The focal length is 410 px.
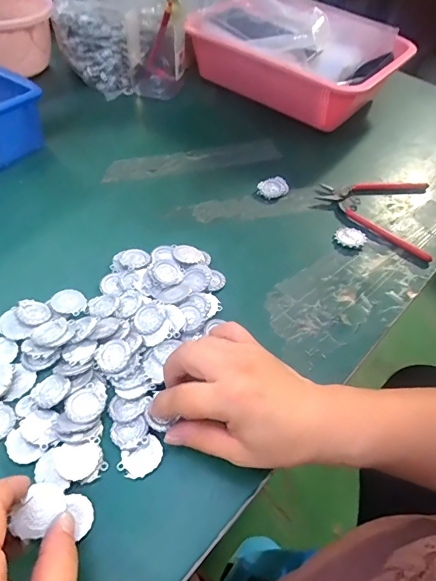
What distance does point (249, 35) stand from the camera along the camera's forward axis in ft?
1.869

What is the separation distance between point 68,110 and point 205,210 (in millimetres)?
277

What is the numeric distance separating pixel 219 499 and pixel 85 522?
0.088 meters

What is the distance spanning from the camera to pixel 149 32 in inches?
23.91

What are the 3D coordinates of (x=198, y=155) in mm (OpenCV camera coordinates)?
(-25, -176, 539)

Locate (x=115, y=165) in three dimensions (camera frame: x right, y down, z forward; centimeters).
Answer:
(-12.6, -15.5, 51.0)

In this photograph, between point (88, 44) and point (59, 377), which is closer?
point (59, 377)

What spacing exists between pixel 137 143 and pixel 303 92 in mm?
226

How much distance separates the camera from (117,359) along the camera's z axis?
33.1cm

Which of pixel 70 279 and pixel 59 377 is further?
pixel 70 279

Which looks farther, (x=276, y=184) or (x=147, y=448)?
(x=276, y=184)

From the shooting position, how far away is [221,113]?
609 millimetres

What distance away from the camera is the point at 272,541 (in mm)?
887

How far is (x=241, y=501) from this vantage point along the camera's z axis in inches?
11.15

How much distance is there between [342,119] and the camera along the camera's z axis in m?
0.549

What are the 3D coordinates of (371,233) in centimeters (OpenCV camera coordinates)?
(17.1, -6.3, 46.2)

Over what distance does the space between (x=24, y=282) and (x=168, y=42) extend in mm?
379

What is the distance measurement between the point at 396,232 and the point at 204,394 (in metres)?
0.325

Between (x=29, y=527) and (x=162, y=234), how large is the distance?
287mm

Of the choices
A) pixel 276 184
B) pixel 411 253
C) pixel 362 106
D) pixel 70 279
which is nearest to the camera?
pixel 70 279

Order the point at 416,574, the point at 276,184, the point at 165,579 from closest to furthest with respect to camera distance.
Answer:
the point at 416,574, the point at 165,579, the point at 276,184

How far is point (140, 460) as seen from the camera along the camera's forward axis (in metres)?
0.293

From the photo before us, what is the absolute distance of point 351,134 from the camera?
0.577 metres
